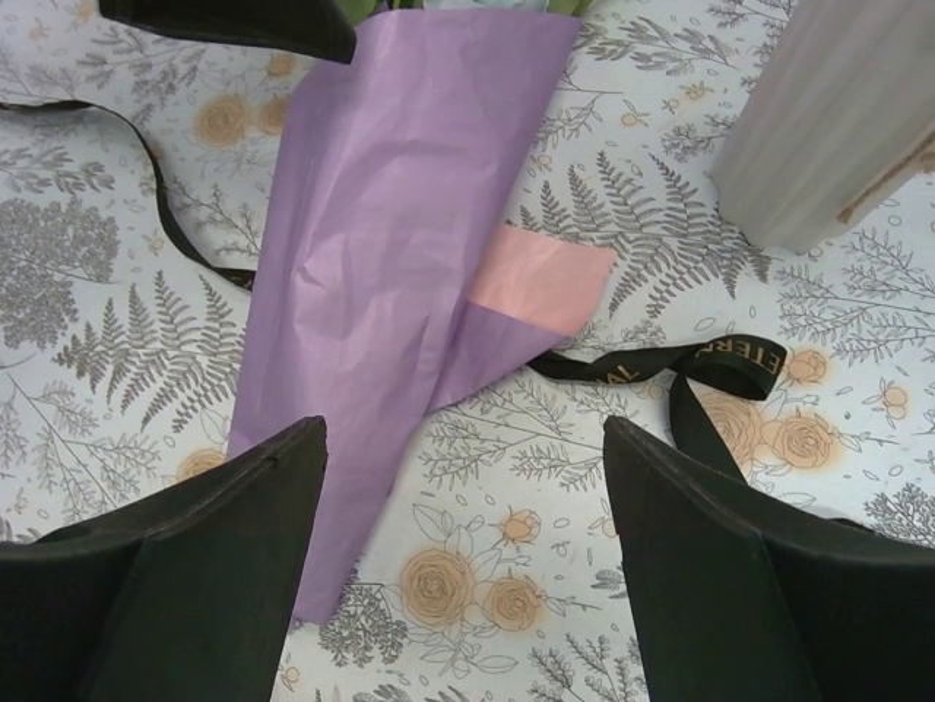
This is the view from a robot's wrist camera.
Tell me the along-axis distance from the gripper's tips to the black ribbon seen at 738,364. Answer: 9.2 centimeters.
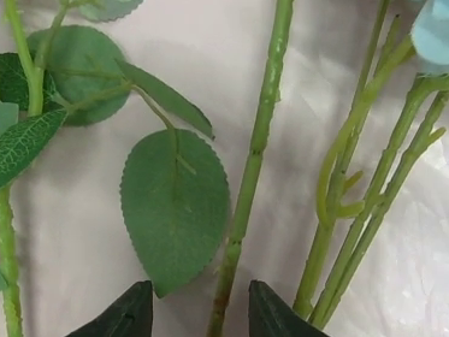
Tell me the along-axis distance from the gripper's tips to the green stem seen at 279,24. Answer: 5.3 centimeters.
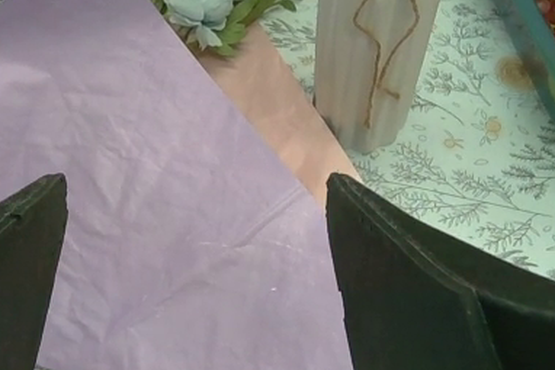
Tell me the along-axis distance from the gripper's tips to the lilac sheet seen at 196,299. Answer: 8.7 centimeters.
